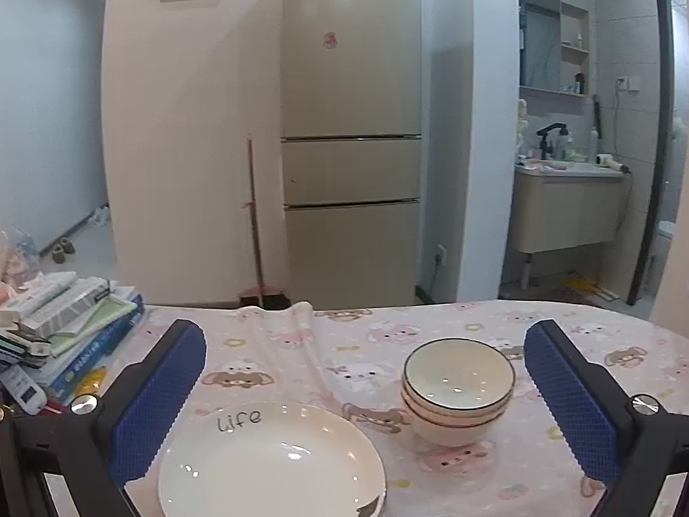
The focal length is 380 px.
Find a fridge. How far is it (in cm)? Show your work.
Position in the image: (351, 53)
Edge pixels: (281, 118), (420, 118)
Size in pixels = 420 - 281 = 139 px
Actual size ≈ 50.8 cm
Depth = focal length × actual size / size in pixels = 380 × 50.8 / 139 = 138.9 cm
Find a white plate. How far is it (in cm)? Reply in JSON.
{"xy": [264, 487], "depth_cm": 28.8}
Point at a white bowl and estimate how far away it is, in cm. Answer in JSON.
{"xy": [461, 377], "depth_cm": 38.7}
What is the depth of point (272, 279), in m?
1.733
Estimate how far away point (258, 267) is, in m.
1.640
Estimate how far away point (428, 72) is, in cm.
188.2
